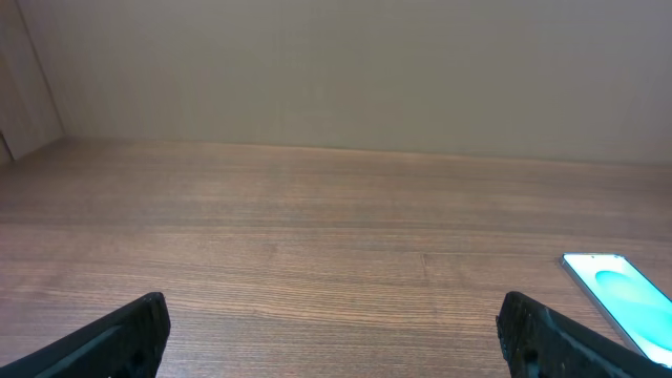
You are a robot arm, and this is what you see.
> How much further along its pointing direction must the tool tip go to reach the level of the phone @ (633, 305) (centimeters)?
16.8 centimeters or so.
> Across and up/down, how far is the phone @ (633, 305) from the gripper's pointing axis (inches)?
It's 11.1 inches right and 6.5 inches down.
